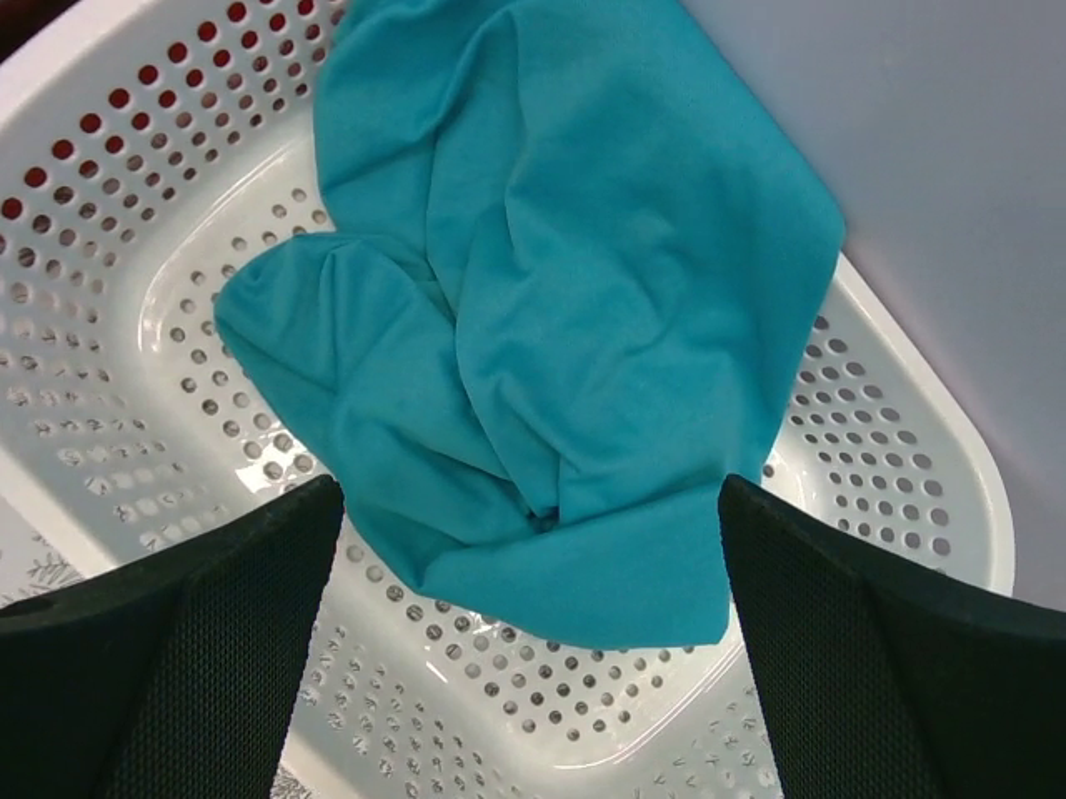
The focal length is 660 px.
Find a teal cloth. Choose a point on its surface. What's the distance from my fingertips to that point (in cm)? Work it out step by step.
Where the fingertips would meet: at (527, 491), depth ≈ 14.9 cm
Teal cloth: at (542, 333), depth ≈ 25.5 cm
Ahead = object depth - fingertip depth = 25.5 - 14.9 = 10.6 cm
Right of the fingertips ≈ 0.5 cm
Down from the fingertips ≈ -4.8 cm
Straight-line distance = √(ahead² + right² + down²) = √(10.6² + 0.5² + (-4.8)²) = 11.6 cm
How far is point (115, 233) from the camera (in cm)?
23.4
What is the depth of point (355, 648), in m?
0.254
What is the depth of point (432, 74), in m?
0.257
